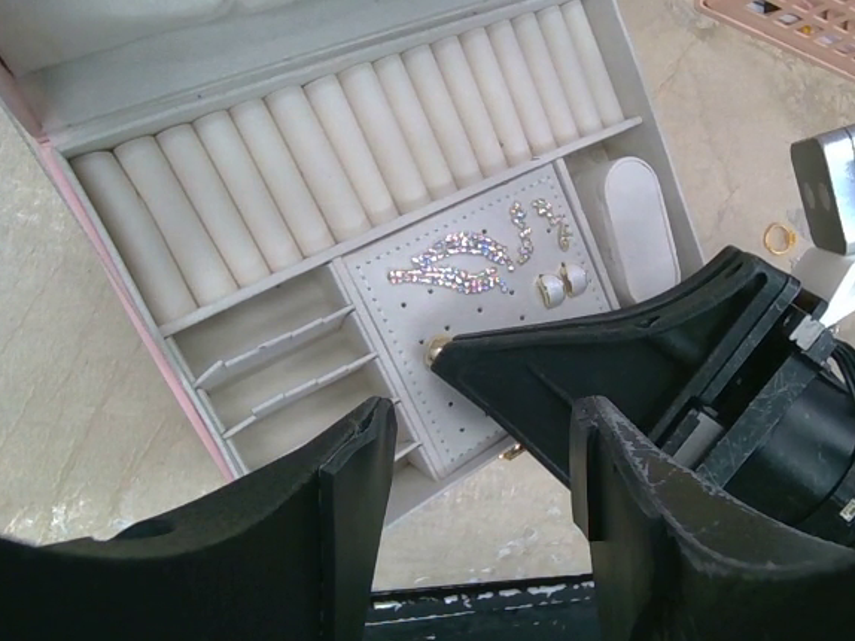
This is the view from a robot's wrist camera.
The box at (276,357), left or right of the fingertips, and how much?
3.3 in to the left
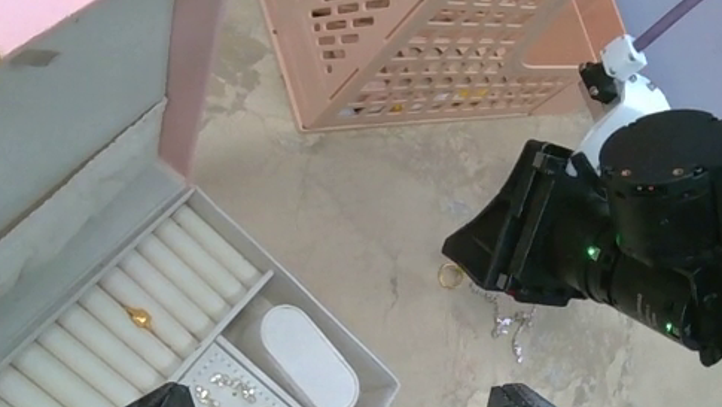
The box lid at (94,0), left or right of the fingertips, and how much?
2.7 in to the left
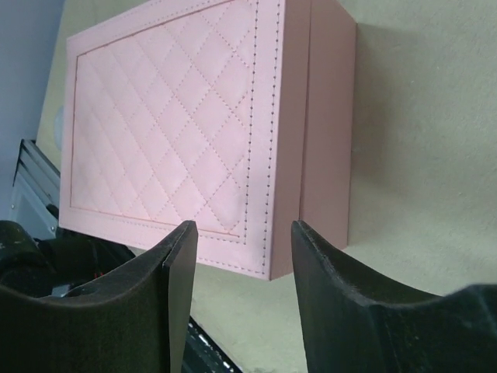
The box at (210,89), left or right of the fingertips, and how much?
0.8 in to the left
